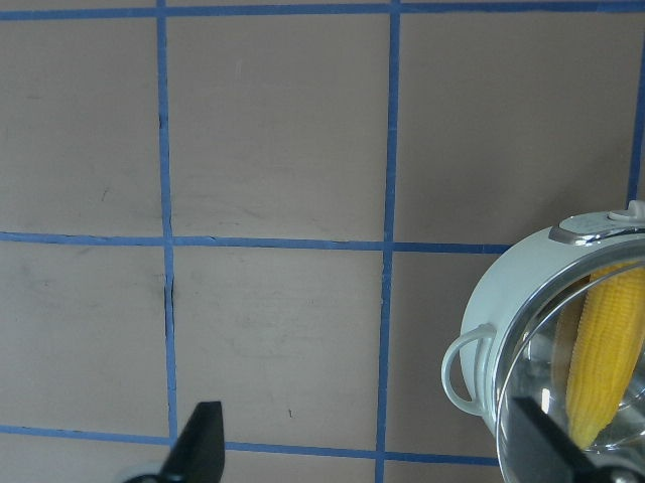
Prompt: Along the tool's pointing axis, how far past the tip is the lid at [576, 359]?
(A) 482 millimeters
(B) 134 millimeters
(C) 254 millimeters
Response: C

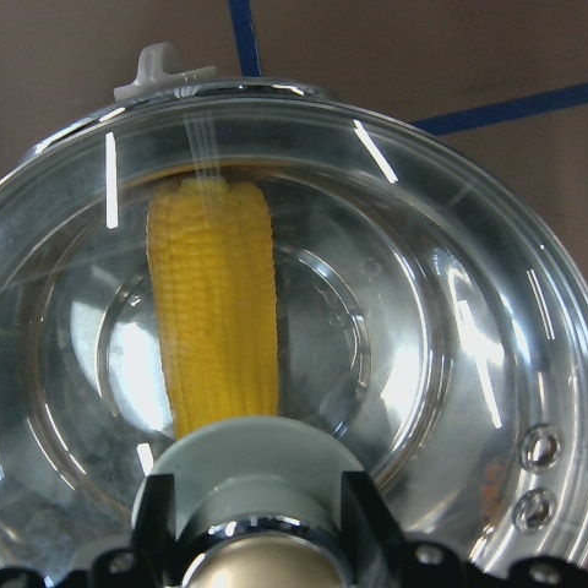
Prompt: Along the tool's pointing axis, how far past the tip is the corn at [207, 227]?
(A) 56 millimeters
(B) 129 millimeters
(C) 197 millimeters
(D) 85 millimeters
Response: A

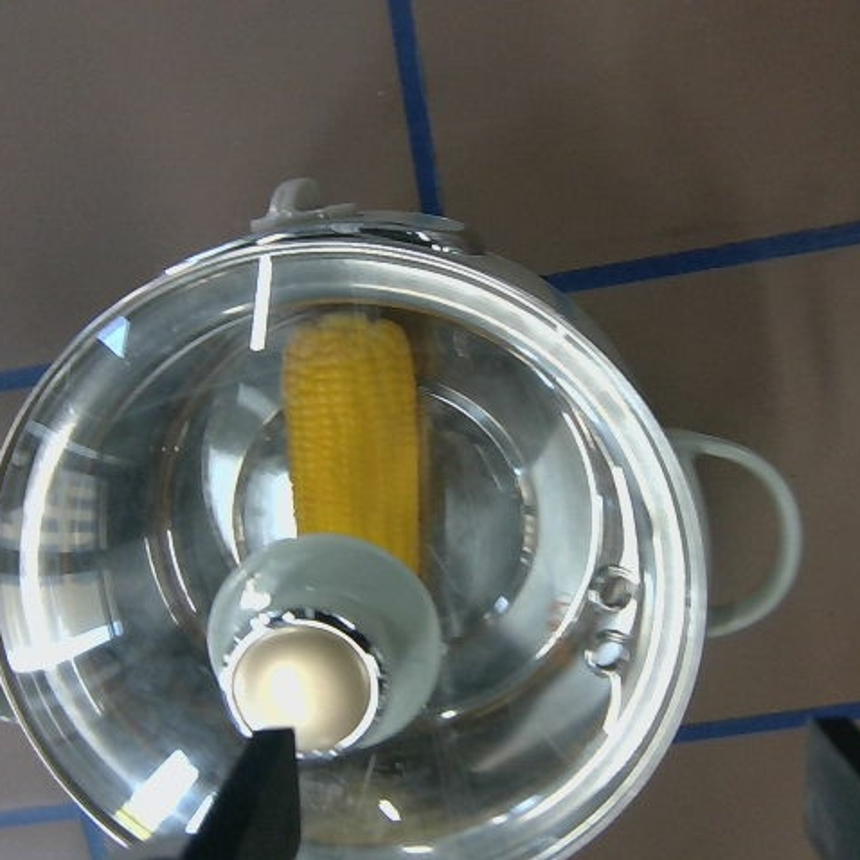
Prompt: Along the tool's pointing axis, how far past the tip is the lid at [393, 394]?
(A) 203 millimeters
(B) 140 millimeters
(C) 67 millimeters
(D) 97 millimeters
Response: B

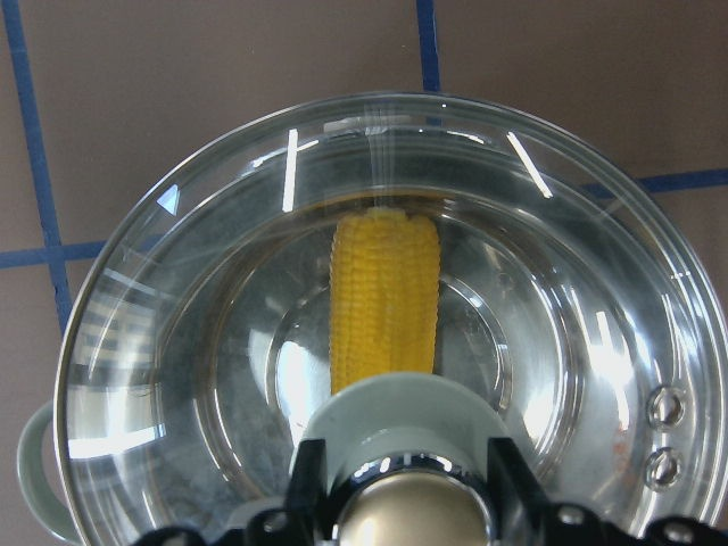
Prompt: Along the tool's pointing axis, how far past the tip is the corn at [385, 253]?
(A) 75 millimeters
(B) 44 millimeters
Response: A

